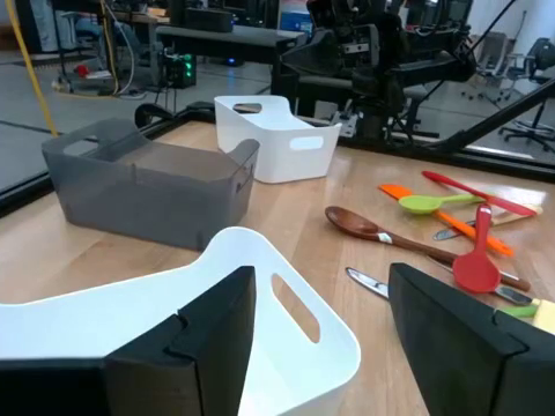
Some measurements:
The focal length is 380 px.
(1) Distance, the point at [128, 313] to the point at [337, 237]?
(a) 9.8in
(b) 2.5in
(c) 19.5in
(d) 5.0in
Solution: a
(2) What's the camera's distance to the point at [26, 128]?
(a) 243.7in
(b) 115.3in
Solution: b
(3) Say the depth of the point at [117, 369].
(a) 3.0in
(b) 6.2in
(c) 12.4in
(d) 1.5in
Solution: d
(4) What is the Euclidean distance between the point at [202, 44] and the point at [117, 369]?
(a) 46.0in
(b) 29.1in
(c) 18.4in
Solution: a
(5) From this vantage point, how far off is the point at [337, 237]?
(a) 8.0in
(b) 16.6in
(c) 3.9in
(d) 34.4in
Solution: b
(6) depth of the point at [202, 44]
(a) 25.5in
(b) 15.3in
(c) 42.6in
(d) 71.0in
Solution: c
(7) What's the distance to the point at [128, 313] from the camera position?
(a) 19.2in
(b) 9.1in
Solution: b
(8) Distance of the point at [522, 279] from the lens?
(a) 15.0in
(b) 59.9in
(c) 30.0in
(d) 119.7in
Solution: a
